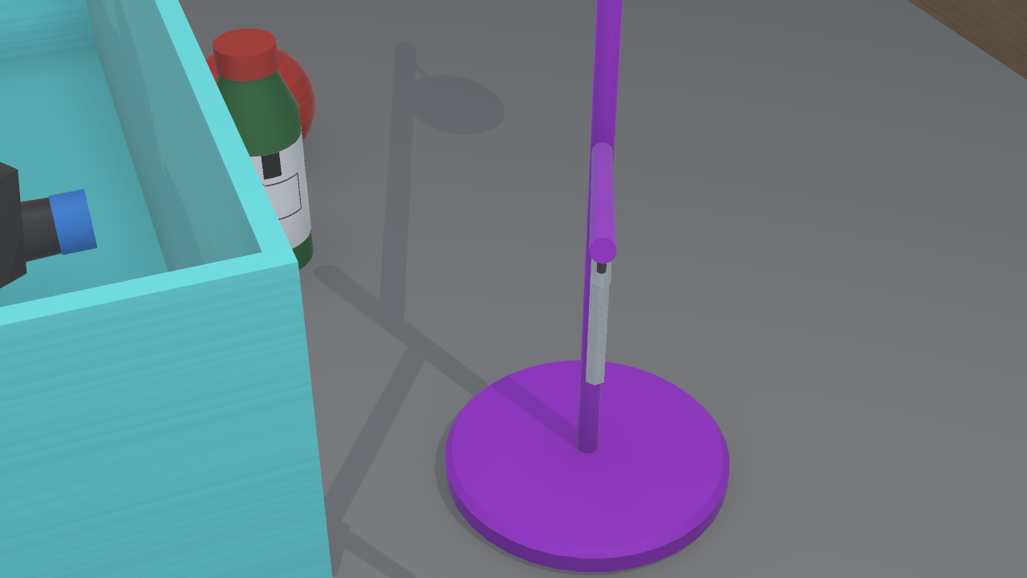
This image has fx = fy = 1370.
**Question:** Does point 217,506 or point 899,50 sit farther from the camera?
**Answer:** point 899,50

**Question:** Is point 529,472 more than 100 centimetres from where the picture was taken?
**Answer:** no

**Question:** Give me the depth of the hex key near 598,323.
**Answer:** approx. 41.3 centimetres

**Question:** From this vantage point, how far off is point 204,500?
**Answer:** approx. 38.0 centimetres

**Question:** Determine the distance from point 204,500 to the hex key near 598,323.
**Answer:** approx. 12.5 centimetres

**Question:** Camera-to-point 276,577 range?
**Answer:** approx. 40.8 centimetres

